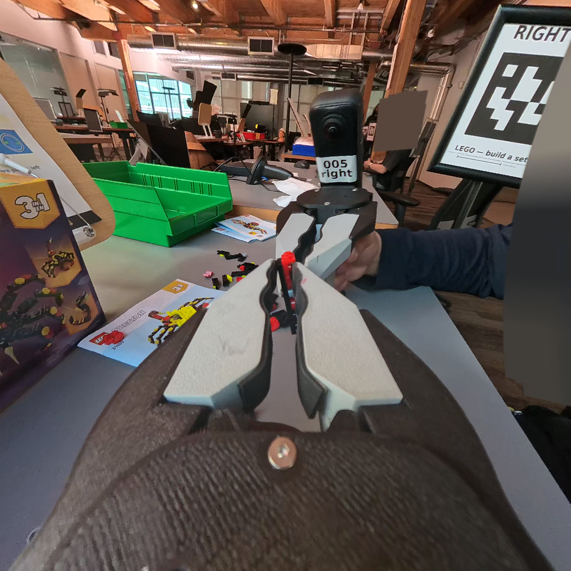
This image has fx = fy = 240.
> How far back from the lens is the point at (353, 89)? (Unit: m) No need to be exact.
0.20 m
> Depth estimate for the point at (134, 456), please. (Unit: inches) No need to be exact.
2 in
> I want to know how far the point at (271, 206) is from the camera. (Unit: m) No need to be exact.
0.61 m
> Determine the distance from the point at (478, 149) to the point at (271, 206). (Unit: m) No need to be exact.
0.54 m
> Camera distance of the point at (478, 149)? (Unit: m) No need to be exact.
0.60 m
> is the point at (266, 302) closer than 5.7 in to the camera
Yes
